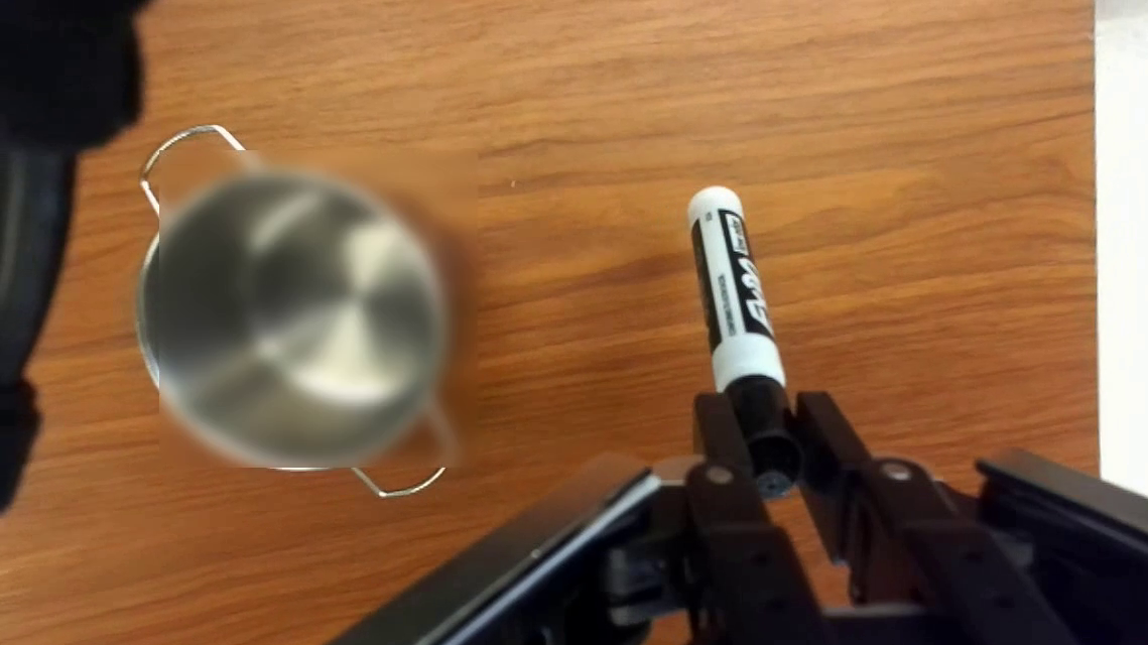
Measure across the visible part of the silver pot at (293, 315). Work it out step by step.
True size ≈ 9.7 cm
Edges: (291, 470), (300, 173)
Size in pixels = √((300 − 291)² + (470 − 173)²) = 297 px
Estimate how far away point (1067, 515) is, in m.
0.113
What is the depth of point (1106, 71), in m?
1.041
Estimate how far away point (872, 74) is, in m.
0.298
